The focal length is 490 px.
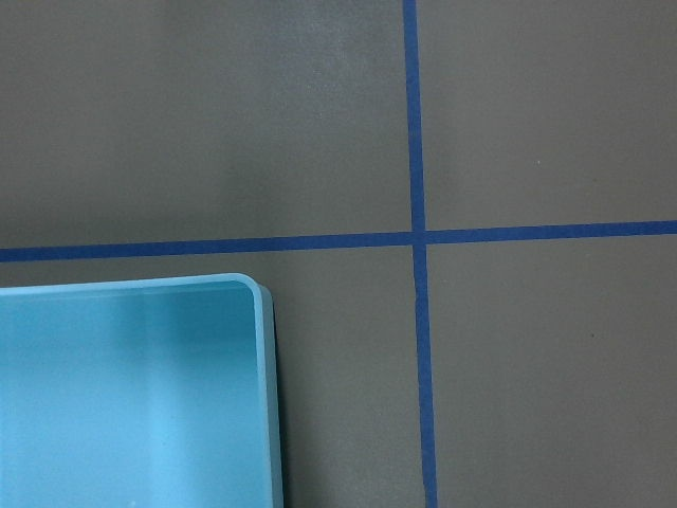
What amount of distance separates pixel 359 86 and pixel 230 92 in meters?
0.10

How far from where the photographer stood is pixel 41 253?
37.3 cm

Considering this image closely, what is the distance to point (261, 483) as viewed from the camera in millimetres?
363

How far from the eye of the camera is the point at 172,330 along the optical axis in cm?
36.9

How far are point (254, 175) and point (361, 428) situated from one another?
20.8 centimetres

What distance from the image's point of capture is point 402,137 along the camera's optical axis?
37.3 centimetres

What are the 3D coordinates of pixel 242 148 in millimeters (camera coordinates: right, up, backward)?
(-73, 79, -374)

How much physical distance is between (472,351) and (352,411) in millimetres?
101

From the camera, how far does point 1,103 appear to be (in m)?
0.38

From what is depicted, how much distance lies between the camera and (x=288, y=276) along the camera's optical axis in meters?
0.37

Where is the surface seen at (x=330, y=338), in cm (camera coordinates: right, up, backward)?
(-0.6, -6.5, -37.0)

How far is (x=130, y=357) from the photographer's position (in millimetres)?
368

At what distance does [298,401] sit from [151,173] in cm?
20.7

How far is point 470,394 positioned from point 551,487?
9.3 cm

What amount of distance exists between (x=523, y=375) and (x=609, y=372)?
66 mm

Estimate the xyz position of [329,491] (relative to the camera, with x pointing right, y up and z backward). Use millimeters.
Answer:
(-7, -180, -366)

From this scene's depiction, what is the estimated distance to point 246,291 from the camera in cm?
37.0

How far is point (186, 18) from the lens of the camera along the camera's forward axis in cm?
37.7
